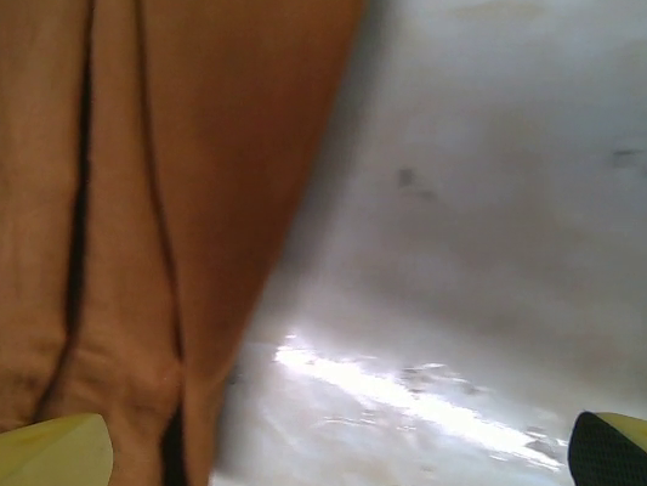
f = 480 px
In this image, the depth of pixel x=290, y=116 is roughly 13 cm.
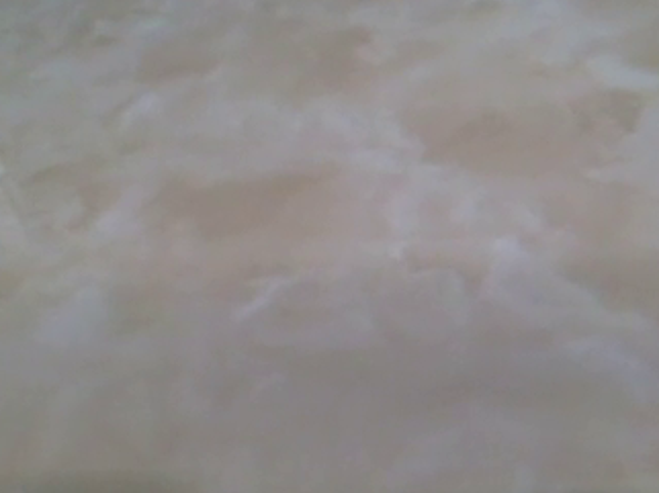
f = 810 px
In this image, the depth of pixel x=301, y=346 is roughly 19 cm.
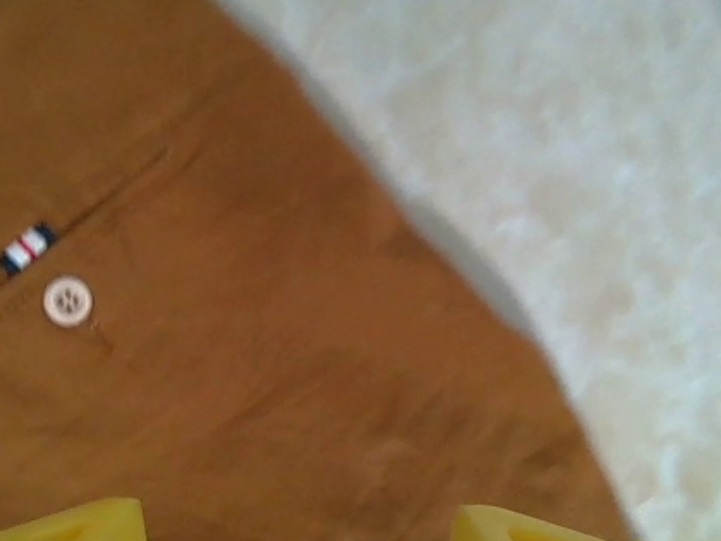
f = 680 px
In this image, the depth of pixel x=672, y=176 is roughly 40 cm.
